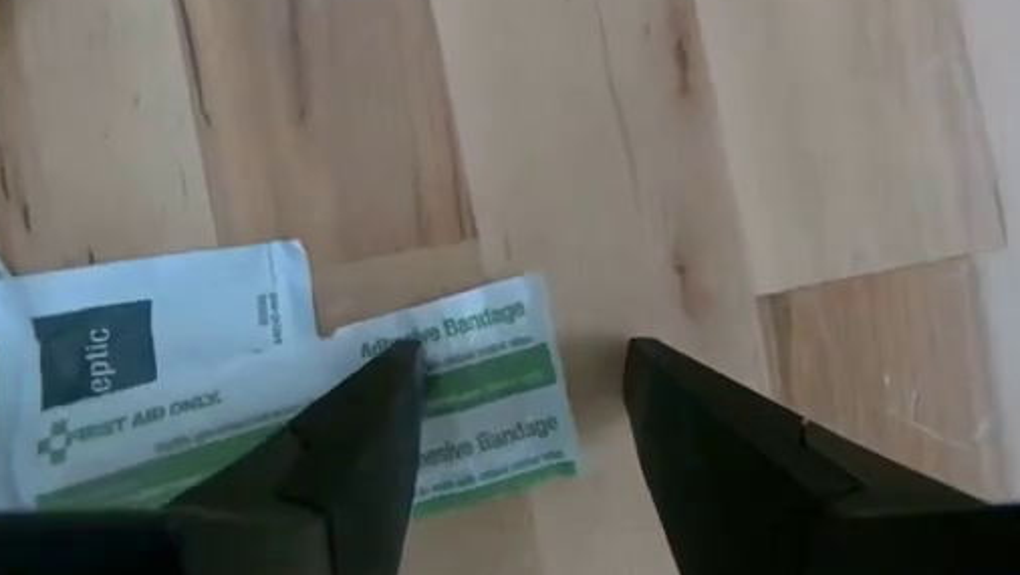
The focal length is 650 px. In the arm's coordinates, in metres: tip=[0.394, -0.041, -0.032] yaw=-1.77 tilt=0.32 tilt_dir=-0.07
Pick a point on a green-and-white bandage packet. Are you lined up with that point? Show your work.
Green-and-white bandage packet: pixel (464, 390)
Going straight down, the gripper lands at: (534, 364)
Offset right in the picture: about -0.012 m
Offset up in the picture: about -0.002 m
Picture right, in the arm's axes = (cos(yaw), sin(yaw)) = (cos(-1.77), sin(-1.77)) = (-0.198, -0.980)
Picture up, in the arm's axes = (-sin(yaw), cos(yaw)) = (0.980, -0.198)
Move = offset right * picture right + offset up * picture up = -0.012 * (-0.198, -0.980) + (-0.002) * (0.980, -0.198) = (0.000, 0.012) m
Target = tip + move = (0.394, -0.041) + (0.000, 0.012) = (0.394, -0.029) m
Distance to move = sqrt(0.000^2 + 0.012^2) = 0.012 m
Lined up (within 0.02 m)? 0.012 < 0.02, so yes
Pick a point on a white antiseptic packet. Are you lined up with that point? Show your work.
White antiseptic packet: pixel (146, 364)
Going straight down, the gripper lands at: (534, 364)
Offset right in the picture: about -0.059 m
Offset up in the picture: about 0.002 m
Picture right, in the arm's axes = (cos(yaw), sin(yaw)) = (cos(-1.77), sin(-1.77)) = (-0.198, -0.980)
Picture up, in the arm's axes = (-sin(yaw), cos(yaw)) = (0.980, -0.198)
Move = offset right * picture right + offset up * picture up = -0.059 * (-0.198, -0.980) + 0.002 * (0.980, -0.198) = (0.014, 0.057) m
Target = tip + move = (0.394, -0.041) + (0.014, 0.057) = (0.408, 0.016) m
Distance to move = sqrt(0.014^2 + 0.057^2) = 0.059 m
Lined up (within 0.02 m)? 0.059 >= 0.02, so no
